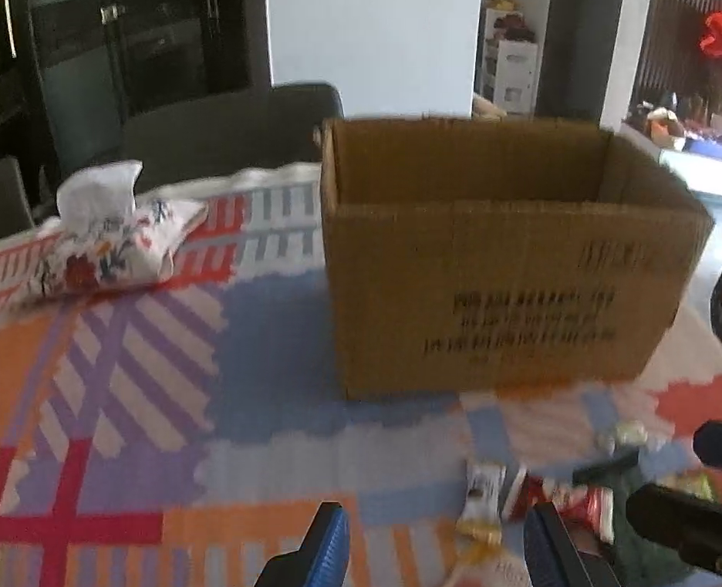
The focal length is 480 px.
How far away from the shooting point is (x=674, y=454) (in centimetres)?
26.1

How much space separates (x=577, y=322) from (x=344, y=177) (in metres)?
0.202

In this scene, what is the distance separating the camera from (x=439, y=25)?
1.229 m

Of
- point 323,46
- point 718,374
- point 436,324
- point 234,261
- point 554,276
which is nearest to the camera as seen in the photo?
point 554,276

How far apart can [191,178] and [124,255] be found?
306mm

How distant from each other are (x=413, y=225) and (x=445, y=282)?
0.136 ft

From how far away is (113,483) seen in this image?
0.922ft

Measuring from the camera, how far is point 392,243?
0.236 metres

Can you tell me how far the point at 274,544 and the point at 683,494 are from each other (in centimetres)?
22.0

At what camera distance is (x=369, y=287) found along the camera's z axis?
0.831 ft

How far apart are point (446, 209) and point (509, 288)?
6.5 centimetres

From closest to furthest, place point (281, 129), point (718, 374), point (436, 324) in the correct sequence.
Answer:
1. point (436, 324)
2. point (718, 374)
3. point (281, 129)

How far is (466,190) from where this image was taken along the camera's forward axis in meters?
0.374

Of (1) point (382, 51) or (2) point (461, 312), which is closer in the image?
(2) point (461, 312)

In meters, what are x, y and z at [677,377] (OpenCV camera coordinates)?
(0.253, 0.058, 0.316)

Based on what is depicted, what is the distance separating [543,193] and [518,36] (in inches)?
138.31

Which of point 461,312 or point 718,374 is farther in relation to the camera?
point 718,374

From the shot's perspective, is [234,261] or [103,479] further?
[234,261]

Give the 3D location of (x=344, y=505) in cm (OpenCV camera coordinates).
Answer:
(-1.2, 12.3, 26.0)

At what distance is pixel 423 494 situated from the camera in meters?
0.261

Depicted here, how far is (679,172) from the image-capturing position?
6.251 feet

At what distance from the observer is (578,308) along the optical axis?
270 millimetres

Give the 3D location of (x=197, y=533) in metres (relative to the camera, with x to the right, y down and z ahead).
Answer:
(-0.104, 0.138, 0.249)
